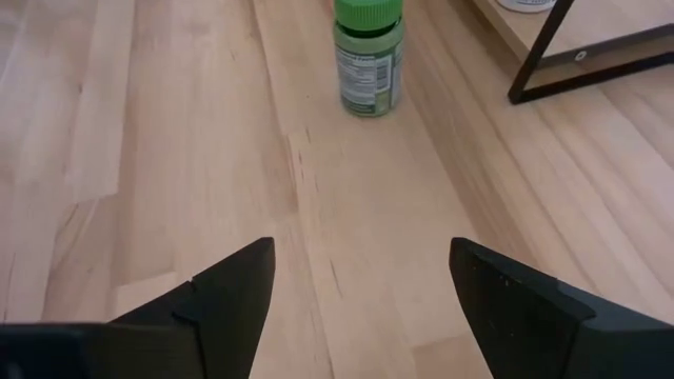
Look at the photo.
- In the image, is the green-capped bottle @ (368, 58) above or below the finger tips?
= above
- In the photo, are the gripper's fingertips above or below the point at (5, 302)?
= above
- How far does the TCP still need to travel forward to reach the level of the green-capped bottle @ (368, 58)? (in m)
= 0.154
